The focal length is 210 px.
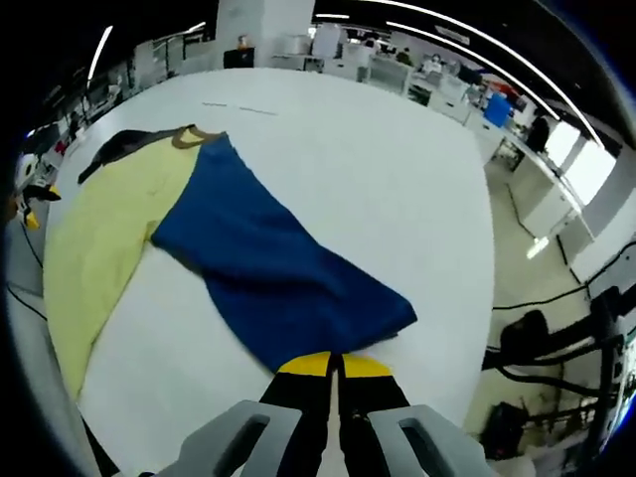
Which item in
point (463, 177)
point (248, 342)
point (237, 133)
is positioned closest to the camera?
point (248, 342)

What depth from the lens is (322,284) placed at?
0.152 metres

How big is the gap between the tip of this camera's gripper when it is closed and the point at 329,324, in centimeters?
1.6

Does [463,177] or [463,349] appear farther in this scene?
[463,177]

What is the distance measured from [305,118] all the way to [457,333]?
42.3 cm

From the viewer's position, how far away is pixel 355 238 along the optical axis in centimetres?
20.2

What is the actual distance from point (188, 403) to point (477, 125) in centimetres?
237.7

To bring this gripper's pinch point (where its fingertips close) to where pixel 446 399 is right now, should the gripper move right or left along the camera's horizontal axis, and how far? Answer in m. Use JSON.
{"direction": "right", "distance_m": 0.088}

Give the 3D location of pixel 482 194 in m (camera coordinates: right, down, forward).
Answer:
(0.291, -0.116, 0.312)

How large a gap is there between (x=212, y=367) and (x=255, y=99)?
565mm

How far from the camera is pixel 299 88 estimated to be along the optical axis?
493 millimetres

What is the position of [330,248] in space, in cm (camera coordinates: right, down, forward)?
(0.1, -0.6, 19.0)

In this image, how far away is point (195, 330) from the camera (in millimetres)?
132

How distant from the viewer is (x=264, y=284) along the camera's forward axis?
15.4cm

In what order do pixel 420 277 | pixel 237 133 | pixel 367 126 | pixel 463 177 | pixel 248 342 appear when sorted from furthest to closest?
pixel 367 126 → pixel 463 177 → pixel 237 133 → pixel 420 277 → pixel 248 342

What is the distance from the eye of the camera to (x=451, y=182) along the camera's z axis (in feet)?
0.996

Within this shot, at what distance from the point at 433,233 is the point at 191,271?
25.6cm

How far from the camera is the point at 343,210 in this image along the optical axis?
22.0 cm

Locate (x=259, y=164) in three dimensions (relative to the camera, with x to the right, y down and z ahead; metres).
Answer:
(-0.091, -0.119, 0.247)

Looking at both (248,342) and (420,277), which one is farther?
(420,277)

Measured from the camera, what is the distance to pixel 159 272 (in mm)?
149

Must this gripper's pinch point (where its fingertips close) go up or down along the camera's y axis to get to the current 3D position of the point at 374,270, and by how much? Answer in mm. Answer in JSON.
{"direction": "up", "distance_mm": 41}

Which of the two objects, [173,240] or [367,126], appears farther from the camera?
[367,126]

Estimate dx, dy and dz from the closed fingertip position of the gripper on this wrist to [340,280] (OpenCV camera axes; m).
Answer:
(-0.003, -0.036, 0.029)

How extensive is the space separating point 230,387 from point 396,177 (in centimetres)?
30.6

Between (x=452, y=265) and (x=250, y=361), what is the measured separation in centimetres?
21.5

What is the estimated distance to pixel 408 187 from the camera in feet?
0.874
